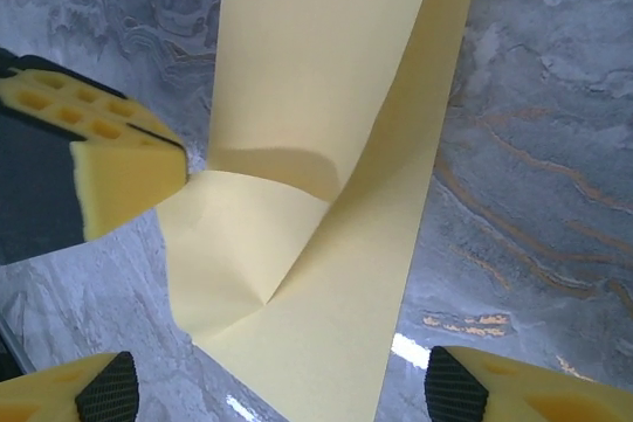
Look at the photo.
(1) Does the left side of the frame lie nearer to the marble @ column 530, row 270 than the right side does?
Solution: no
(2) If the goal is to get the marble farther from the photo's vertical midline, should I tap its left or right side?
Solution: left
